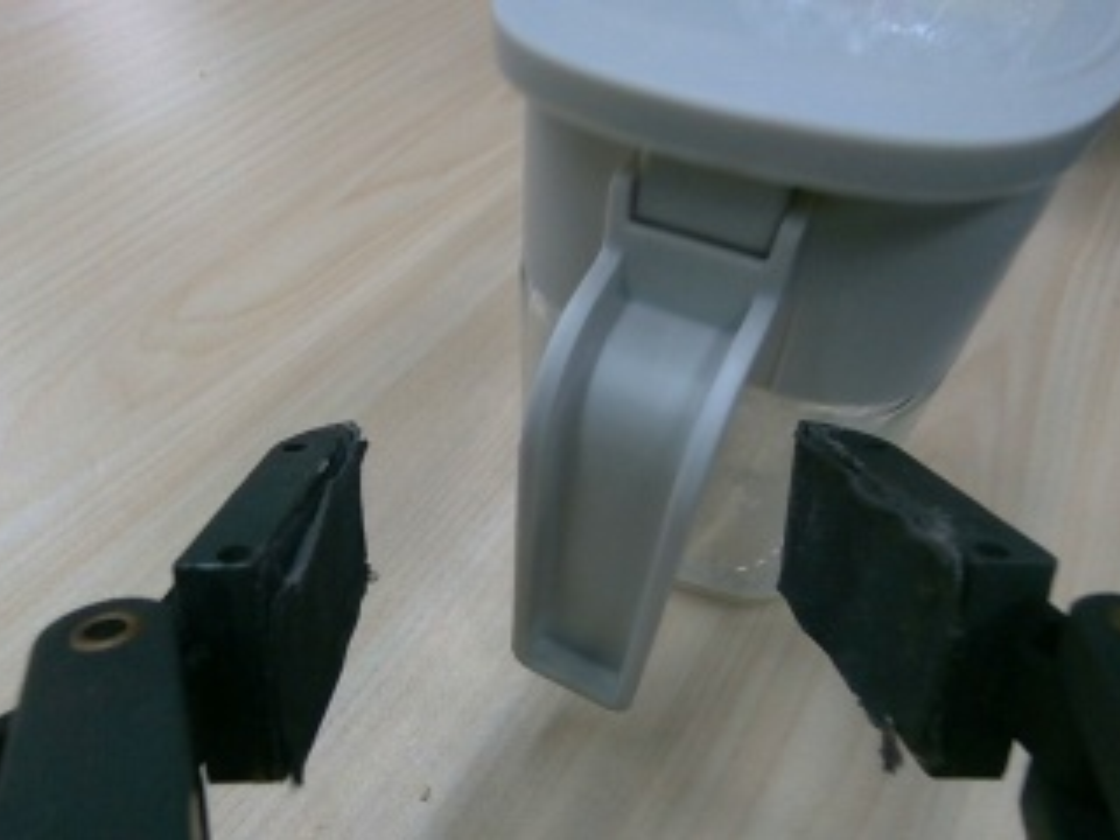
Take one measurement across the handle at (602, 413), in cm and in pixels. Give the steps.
Actual size: about 2.2 cm
Edges: (535, 388), (711, 455)
Size in pixels = sqrt((711 - 535)^2 + (455 - 388)^2) = 188 px
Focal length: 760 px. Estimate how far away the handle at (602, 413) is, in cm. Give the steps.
Depth = focal length * actual size / size in pixels = 760 * 2.2 / 188 = 8.9 cm
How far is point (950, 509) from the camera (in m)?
0.077
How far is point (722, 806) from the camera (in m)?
0.139
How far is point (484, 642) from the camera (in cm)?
16.0
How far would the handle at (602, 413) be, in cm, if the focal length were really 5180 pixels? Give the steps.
Depth = focal length * actual size / size in pixels = 5180 * 2.2 / 188 = 60.6 cm
